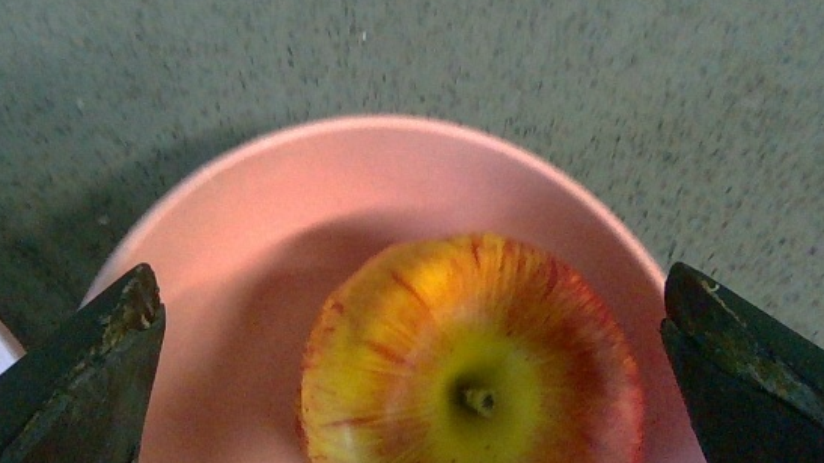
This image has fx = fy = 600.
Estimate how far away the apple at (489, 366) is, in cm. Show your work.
True size ≈ 6.5 cm
Edges: (303, 366), (637, 366)
Size in pixels = 637 − 303 = 334 px
Depth = focal length × true size / size in pixels = 600 × 6.5 / 334 = 11.7 cm
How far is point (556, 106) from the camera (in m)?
0.226
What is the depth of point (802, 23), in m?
0.266
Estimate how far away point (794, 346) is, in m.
0.077
